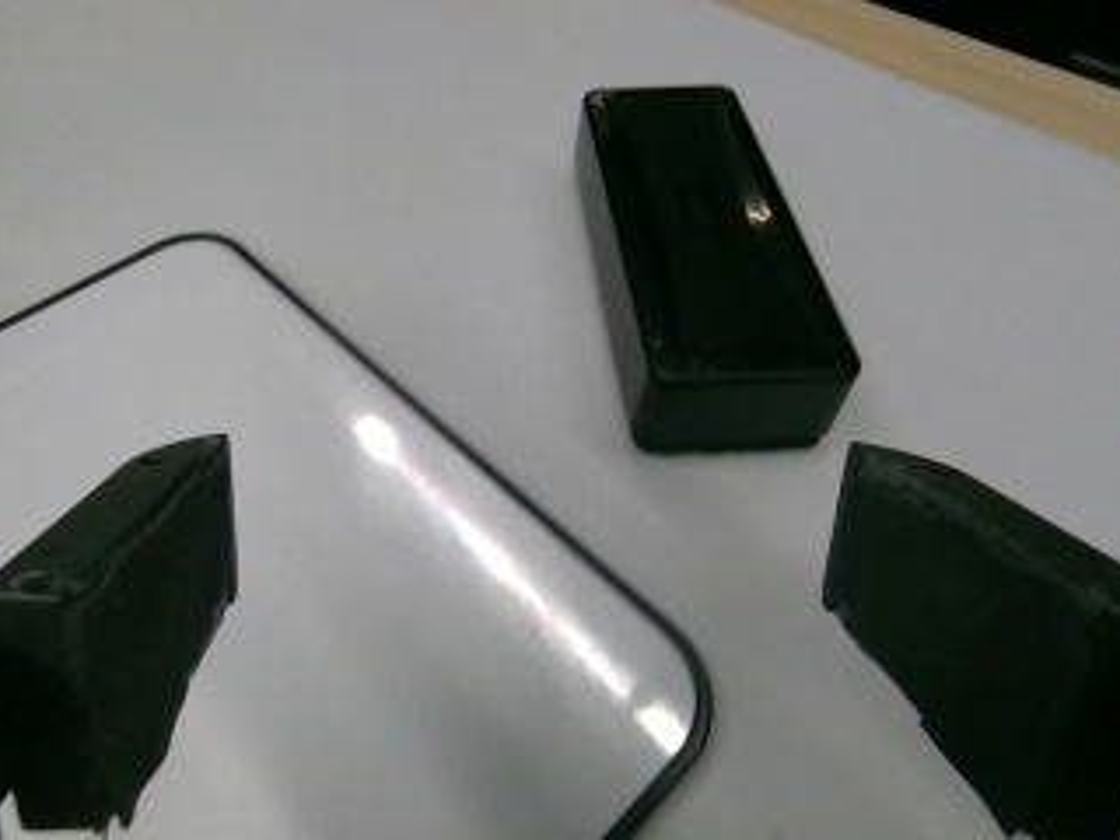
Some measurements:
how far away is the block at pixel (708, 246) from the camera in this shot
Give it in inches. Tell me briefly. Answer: The distance from the camera to the block at pixel (708, 246) is 7.7 in.
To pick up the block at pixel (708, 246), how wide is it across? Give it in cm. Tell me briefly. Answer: The real width of the block at pixel (708, 246) is roughly 5.0 cm.
